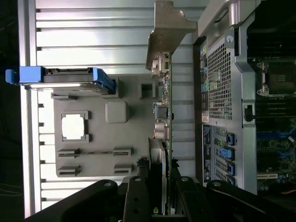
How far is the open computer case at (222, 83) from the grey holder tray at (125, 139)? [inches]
The vector from the open computer case at (222, 83) to the grey holder tray at (125, 139) has a length of 8.5 inches.
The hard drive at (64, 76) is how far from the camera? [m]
In camera coordinates, the hard drive at (64, 76) has a depth of 0.228 meters.
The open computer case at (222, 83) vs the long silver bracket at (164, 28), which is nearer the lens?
Between the open computer case at (222, 83) and the long silver bracket at (164, 28), the one closer to the camera is the long silver bracket.
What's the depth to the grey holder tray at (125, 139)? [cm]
The estimated depth of the grey holder tray at (125, 139) from the camera is 38.0 centimeters.
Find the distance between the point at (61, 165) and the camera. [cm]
The depth of the point at (61, 165) is 37.7 centimeters.
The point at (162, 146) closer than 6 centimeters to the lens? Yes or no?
No
